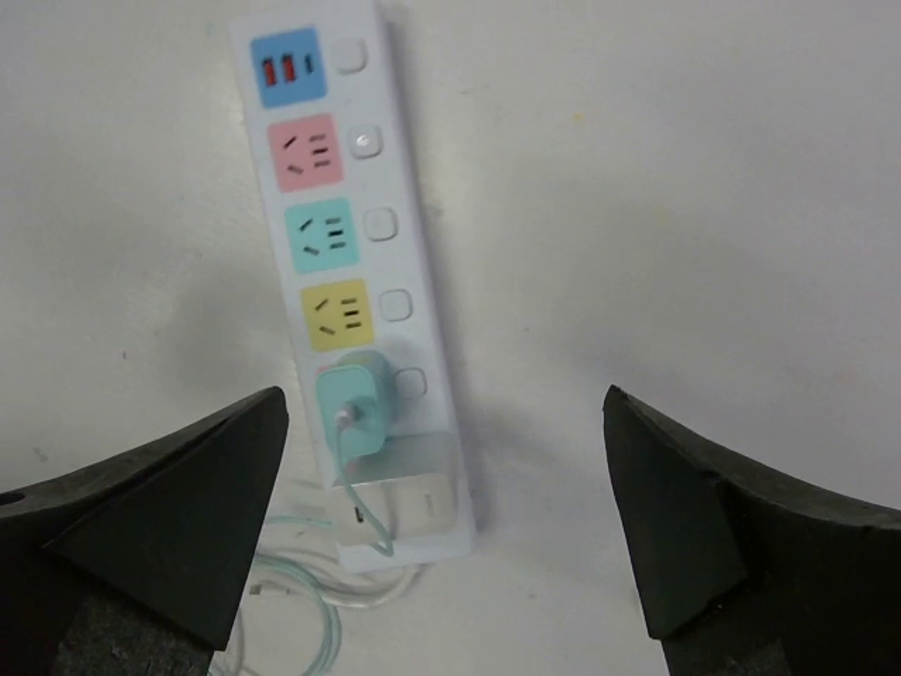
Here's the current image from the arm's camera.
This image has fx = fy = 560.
If you slide a sheet of paper up over the printed photo from its bottom edge, which of the power strip or the teal plug gets hidden first? Return JSON.
Answer:
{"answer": "the teal plug"}
If your eyes travel up the frame, which of the teal plug or the power strip is the final one they meet? Return JSON.
Answer:
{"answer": "the power strip"}
